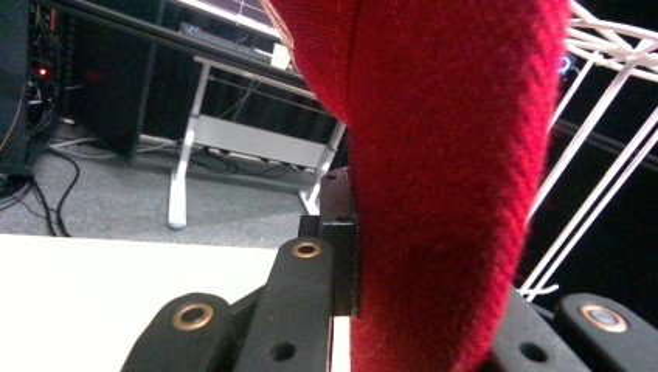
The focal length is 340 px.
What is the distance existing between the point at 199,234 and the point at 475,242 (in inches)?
58.22

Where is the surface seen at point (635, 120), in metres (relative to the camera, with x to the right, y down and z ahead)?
(1.013, -0.215, 1.096)

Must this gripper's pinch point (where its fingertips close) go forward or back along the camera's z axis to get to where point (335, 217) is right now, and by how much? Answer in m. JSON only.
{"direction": "back", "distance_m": 0.026}

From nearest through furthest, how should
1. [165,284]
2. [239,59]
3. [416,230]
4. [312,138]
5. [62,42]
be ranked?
[416,230] < [165,284] < [239,59] < [62,42] < [312,138]

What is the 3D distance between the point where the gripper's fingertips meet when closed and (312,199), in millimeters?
1915

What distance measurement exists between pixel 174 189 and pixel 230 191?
0.318 metres

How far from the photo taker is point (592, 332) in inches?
2.19

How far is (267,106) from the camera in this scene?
1.828m

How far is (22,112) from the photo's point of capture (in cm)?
111.5

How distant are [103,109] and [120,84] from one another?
0.190m

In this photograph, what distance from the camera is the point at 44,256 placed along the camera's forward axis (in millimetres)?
376

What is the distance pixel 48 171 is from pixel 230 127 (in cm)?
75.6

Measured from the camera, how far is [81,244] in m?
0.410

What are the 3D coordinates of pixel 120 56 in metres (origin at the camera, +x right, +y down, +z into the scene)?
(-0.845, -0.526, 1.359)

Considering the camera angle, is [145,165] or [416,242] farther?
[145,165]

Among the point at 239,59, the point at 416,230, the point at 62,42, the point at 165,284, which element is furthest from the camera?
the point at 62,42

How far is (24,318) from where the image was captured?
31.3 cm

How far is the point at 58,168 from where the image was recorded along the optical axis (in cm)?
140.5

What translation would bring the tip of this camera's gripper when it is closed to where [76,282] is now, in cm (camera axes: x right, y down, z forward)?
(-28.4, 10.0, 25.1)

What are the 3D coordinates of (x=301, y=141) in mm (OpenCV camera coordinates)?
(-136, -232, 1794)

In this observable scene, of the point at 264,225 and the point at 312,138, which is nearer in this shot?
the point at 264,225

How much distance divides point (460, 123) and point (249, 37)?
161.4cm

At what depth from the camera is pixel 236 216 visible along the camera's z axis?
162.3 cm

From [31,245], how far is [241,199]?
1402 millimetres

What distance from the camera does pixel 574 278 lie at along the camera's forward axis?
116.6 centimetres

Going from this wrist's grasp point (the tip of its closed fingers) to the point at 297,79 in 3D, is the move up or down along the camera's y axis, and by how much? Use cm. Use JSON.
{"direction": "up", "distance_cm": 33.3}

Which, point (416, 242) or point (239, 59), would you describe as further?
point (239, 59)
